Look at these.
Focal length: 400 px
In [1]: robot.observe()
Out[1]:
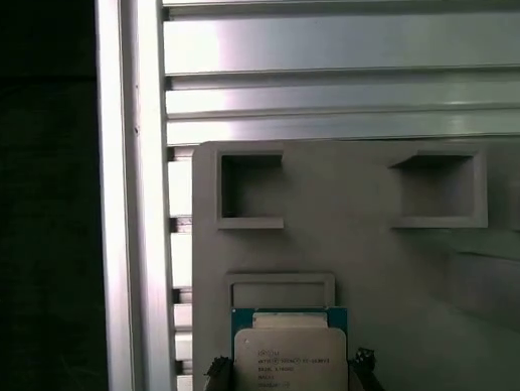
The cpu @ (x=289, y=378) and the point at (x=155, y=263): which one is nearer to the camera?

The cpu @ (x=289, y=378)

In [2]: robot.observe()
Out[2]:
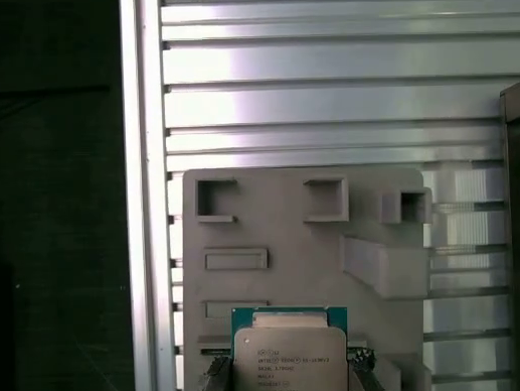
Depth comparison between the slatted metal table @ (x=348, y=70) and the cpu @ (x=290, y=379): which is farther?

The slatted metal table

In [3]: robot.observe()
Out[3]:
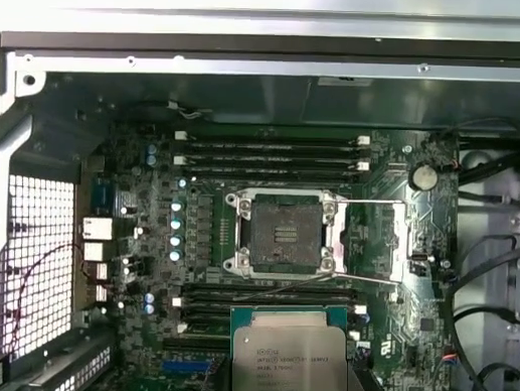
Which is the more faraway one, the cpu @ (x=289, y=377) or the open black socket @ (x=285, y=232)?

The open black socket

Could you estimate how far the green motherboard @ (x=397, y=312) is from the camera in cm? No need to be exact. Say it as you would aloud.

Thirty-three centimetres

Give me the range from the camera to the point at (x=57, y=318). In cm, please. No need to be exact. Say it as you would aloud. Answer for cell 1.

One hundred four centimetres

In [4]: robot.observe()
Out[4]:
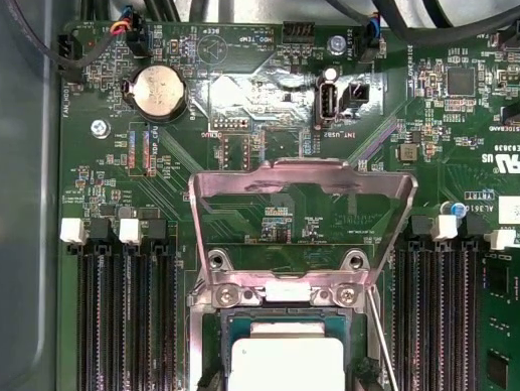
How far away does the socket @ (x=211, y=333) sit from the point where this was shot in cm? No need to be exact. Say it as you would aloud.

Sixteen centimetres

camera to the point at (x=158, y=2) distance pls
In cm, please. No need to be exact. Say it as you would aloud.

Eighteen centimetres

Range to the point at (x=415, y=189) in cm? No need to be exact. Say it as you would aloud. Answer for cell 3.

Thirty-three centimetres

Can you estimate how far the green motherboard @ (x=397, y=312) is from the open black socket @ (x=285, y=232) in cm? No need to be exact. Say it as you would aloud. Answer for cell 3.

Twelve centimetres

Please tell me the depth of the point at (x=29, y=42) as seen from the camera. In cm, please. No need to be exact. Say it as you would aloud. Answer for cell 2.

One hundred twenty-two centimetres

